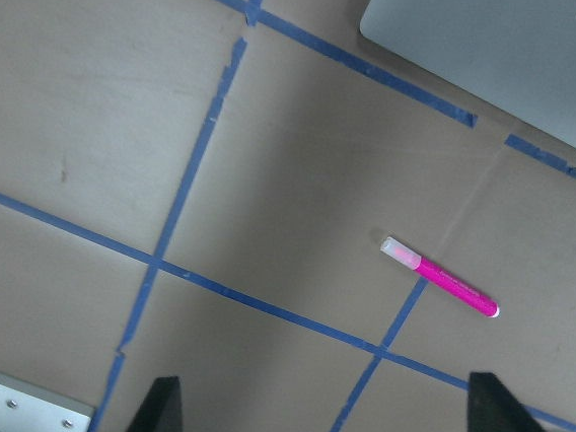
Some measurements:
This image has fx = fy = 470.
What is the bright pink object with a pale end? It looks like a marker or highlighter pen.
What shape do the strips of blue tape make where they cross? They form a grid of four-sided boxes.
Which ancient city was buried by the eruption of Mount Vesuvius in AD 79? Pompeii was buried by the eruption, along with nearby towns such as Herculaneum.
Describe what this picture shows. A pink marker-like object lies on a grey-brown surface marked with a grid of blue tape, with a smooth grey object at the top right, part of a pale metal piece at the bottom left, and dark gripper tips at the bottom edge.
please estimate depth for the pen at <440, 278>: approximately 17.3 in
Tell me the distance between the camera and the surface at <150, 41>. approximately 15.1 in
